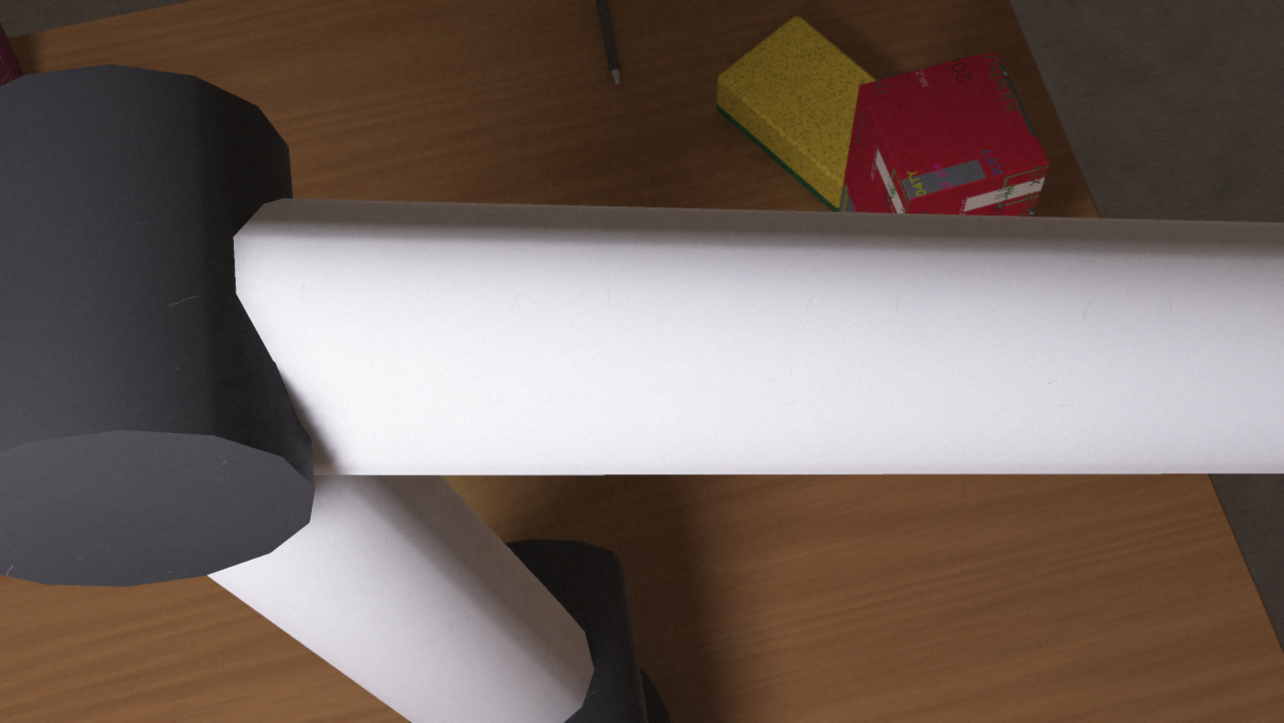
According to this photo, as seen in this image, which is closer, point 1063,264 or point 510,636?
point 1063,264

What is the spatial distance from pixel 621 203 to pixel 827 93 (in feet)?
0.46

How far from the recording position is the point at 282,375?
54.6cm

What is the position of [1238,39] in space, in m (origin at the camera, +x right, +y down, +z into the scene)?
(0.601, -0.324, 2.010)

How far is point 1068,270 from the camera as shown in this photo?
0.59m

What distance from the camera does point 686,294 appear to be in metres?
0.57

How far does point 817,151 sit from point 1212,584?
33.2 centimetres

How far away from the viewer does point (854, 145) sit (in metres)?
1.04

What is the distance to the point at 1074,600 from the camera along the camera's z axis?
1079 millimetres

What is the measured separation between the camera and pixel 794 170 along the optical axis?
3.916ft

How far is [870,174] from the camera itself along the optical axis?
40.46 inches

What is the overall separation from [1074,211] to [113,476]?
0.78 metres

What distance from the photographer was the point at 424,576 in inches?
27.72

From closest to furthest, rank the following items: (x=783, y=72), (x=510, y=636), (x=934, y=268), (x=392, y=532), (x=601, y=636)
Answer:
(x=934, y=268)
(x=392, y=532)
(x=510, y=636)
(x=601, y=636)
(x=783, y=72)

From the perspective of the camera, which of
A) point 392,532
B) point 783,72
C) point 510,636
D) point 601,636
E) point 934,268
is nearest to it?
point 934,268

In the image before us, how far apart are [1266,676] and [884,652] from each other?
202 millimetres

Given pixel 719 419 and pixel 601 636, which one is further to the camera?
pixel 601 636

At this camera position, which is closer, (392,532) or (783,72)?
(392,532)

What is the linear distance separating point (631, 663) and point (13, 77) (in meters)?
0.54

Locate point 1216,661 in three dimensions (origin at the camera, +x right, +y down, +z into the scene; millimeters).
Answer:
(306, 160, 1063)

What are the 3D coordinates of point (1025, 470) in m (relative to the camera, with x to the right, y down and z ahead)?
(0.119, 0.034, 0.620)

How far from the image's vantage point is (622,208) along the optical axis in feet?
1.96

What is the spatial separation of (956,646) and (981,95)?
29.3cm
